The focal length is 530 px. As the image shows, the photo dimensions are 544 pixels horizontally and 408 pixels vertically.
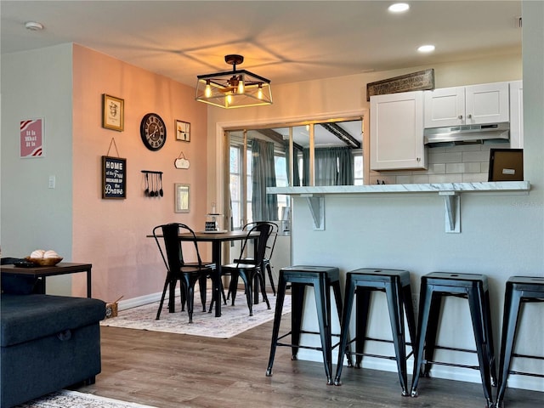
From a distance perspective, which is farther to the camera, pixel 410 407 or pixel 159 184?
pixel 159 184

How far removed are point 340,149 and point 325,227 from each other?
3100 mm

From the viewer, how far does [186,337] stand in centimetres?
434

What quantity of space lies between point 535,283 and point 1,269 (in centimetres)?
328

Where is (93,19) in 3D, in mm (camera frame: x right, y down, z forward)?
(-1506, -1556, 4469)

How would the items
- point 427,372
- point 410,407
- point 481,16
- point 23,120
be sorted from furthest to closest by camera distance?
point 23,120 > point 481,16 > point 427,372 > point 410,407

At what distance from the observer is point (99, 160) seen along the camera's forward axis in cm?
543

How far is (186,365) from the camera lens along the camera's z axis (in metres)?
3.54

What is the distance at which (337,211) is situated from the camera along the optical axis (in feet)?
11.8

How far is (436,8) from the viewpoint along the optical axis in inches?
169

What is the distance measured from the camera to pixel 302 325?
364 centimetres

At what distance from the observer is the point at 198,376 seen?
10.7ft

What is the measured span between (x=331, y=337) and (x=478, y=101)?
3.15 metres

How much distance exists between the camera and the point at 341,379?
3.19 meters

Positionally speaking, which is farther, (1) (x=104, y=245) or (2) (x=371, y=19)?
(1) (x=104, y=245)

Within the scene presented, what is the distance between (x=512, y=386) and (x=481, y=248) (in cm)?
80

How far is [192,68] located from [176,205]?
1670 millimetres

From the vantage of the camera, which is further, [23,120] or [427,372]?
[23,120]

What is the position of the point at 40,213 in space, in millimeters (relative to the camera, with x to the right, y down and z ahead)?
(-2299, 97, 5270)

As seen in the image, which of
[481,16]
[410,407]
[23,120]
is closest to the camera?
[410,407]

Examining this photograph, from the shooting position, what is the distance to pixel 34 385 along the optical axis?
274 centimetres

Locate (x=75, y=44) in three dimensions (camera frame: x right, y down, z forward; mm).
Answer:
(-1904, -1542, 5137)

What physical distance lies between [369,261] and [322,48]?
2.65 metres
